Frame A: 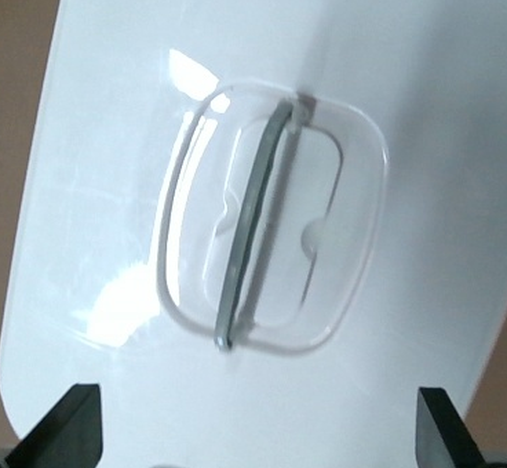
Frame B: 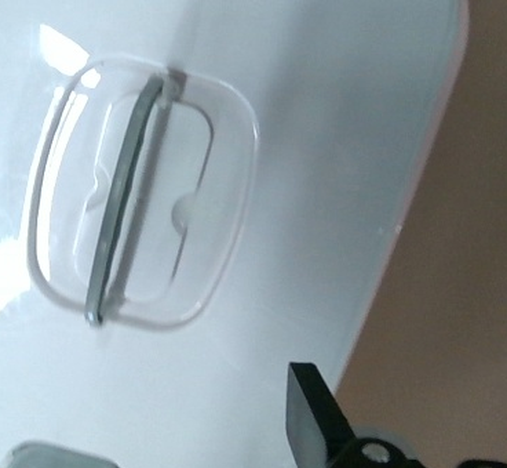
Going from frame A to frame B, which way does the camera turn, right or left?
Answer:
Right
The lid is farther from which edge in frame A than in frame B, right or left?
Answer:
Left
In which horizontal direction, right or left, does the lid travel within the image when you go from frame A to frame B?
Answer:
Left
